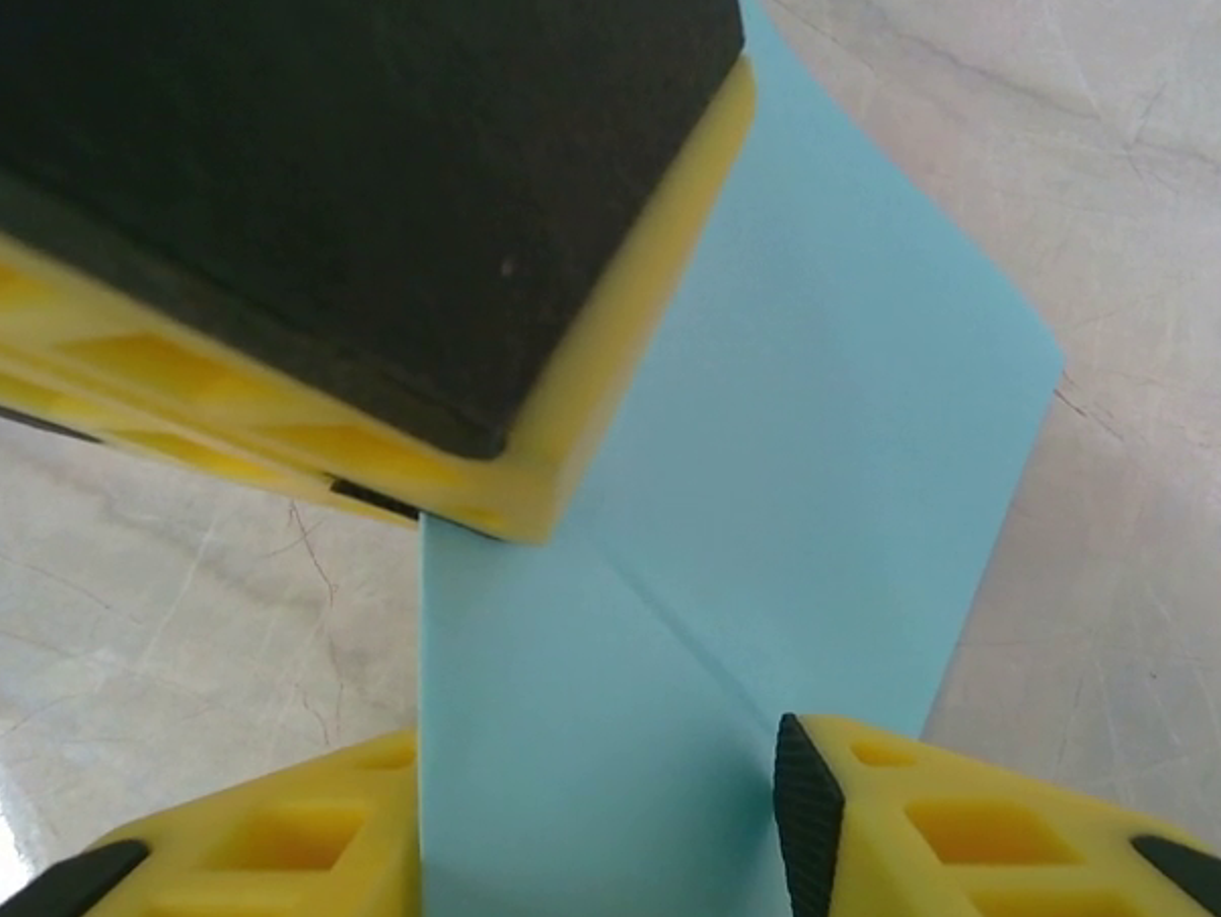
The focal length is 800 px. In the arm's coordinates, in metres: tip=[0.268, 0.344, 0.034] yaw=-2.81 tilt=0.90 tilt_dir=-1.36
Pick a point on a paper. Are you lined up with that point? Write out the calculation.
Paper: pixel (769, 546)
Where the gripper would land, going straight down: (635, 757)
Error right in the image ≈ 0.022 m
Error up in the image ≈ 0.030 m
Image right, in the arm's axes = (cos(yaw), sin(yaw)) = (cos(-2.81), sin(-2.81)) = (-0.946, -0.326)
Image up, in the arm's axes = (-sin(yaw), cos(yaw)) = (0.326, -0.946)
Move = error right * image right + error up * image up = 0.022 * (-0.946, -0.326) + 0.030 * (0.326, -0.946) = (-0.011, -0.036) m
Goal = tip + move = (0.268, 0.344) + (-0.011, -0.036) = (0.257, 0.308) m
Distance to move = sqrt((-0.011)^2 + (-0.036)^2) = 0.038 m
Lined up (within 0.02 m)? 0.038 >= 0.02, so no
